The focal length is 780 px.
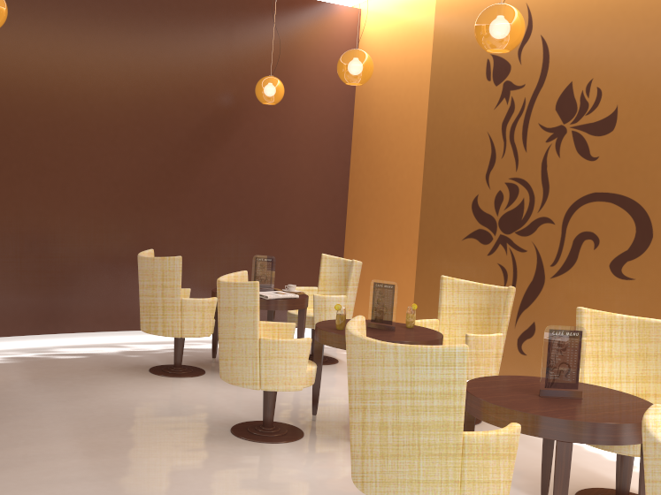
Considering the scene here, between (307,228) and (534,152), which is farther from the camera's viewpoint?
(307,228)

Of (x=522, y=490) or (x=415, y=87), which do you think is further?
(x=415, y=87)

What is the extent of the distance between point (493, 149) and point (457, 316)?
1.57 metres

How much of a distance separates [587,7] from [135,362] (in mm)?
4709

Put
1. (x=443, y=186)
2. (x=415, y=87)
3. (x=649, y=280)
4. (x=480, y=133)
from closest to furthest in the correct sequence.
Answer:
(x=649, y=280) < (x=480, y=133) < (x=443, y=186) < (x=415, y=87)

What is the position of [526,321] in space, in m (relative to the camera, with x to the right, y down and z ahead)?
(1.56, 0.59, 6.35)

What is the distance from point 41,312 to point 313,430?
3386 mm

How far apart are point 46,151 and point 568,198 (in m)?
4.64

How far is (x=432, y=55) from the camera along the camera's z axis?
7.67 meters

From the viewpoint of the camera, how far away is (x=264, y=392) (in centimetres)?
509

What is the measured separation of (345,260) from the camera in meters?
7.86

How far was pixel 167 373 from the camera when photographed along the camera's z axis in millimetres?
6547

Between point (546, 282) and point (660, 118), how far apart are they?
5.03 feet

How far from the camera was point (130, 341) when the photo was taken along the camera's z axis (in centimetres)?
787

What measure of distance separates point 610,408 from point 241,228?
5.47m

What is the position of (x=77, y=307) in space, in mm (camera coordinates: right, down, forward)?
(-2455, 579, 7547)

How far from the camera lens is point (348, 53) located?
6.23 m

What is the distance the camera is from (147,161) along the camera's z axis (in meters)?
7.86

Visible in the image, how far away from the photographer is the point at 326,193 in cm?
896

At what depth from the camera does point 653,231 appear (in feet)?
17.4

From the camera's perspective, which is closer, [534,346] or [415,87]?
[534,346]

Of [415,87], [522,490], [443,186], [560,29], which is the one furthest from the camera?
[415,87]

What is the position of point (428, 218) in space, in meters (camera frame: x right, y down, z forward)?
(0.95, -0.28, 7.62)
